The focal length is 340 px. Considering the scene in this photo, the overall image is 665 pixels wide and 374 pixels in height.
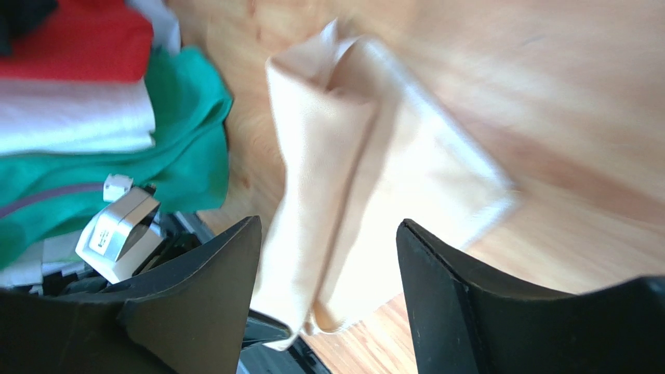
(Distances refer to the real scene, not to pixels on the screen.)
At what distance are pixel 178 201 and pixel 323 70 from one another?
23.0 centimetres

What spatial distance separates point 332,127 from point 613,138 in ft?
0.415

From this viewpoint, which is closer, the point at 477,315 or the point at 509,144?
the point at 477,315

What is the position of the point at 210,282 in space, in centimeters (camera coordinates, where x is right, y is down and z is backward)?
(-3.1, 2.5, -8.8)

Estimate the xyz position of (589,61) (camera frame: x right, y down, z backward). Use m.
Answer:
(0.105, -0.050, -0.133)

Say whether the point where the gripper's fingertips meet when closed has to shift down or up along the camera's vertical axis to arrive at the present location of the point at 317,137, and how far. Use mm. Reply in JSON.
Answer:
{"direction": "up", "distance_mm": 45}

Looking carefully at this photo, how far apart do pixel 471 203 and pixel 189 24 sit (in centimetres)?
32.8

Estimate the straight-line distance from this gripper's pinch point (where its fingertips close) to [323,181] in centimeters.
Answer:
6.6

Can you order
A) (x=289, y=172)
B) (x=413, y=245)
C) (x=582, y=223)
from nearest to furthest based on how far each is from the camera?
1. (x=413, y=245)
2. (x=582, y=223)
3. (x=289, y=172)

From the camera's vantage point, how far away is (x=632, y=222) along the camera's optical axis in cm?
13.6

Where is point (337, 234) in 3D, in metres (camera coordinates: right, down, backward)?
(0.007, 0.038, -0.265)

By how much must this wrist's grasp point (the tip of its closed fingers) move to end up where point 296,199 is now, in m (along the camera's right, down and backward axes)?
(-0.020, -0.008, -0.068)

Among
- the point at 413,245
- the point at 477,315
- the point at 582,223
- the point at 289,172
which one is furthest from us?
the point at 289,172

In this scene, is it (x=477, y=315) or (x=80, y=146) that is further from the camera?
(x=80, y=146)

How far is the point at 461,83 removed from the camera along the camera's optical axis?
0.559 ft

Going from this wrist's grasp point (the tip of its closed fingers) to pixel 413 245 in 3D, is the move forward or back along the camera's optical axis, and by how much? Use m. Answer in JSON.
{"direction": "back", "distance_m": 0.035}

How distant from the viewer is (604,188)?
0.458 feet

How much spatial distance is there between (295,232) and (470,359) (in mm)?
174

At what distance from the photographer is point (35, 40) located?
24.2cm

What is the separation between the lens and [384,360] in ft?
0.864

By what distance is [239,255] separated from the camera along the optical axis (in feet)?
0.375

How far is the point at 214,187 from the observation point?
0.355 meters

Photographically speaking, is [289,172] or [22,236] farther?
[22,236]

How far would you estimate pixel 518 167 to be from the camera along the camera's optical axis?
0.161m

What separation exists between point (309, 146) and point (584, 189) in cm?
13.5

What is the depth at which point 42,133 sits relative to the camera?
260 millimetres

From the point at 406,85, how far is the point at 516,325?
16.2 centimetres
